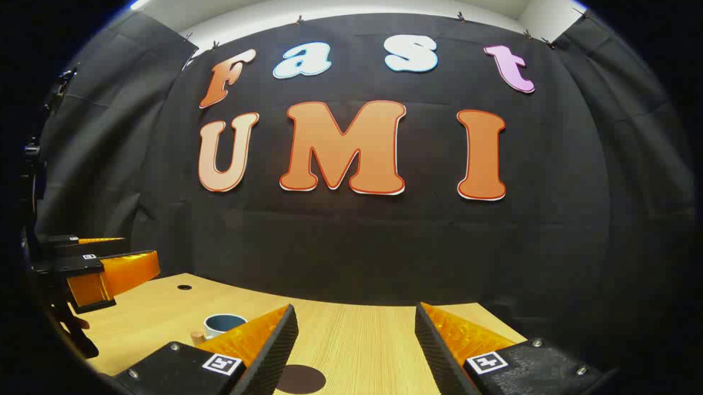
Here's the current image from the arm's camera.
Is the cup at (225, 324) nearer the camera than the spot at pixel (293, 229), or is it the reverse? Tell me briefly.
Answer:
The cup at (225, 324) is in front.
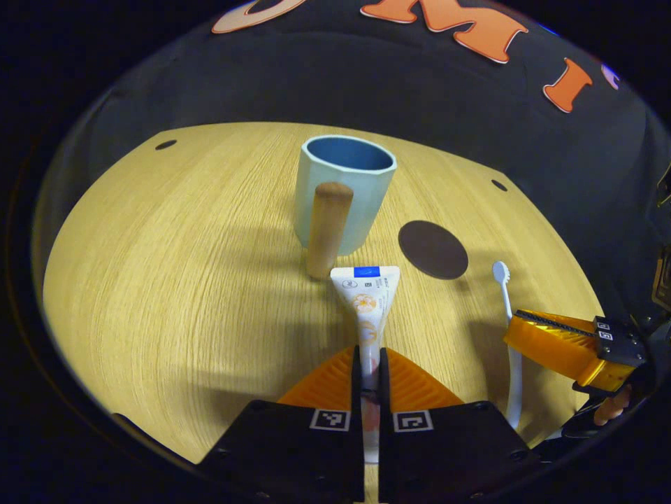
Is the wooden table at (184, 280) nearer the camera than the white toothpaste tube at (365, 301), or is it the reverse? Tell me briefly.
Answer:
The white toothpaste tube is in front.
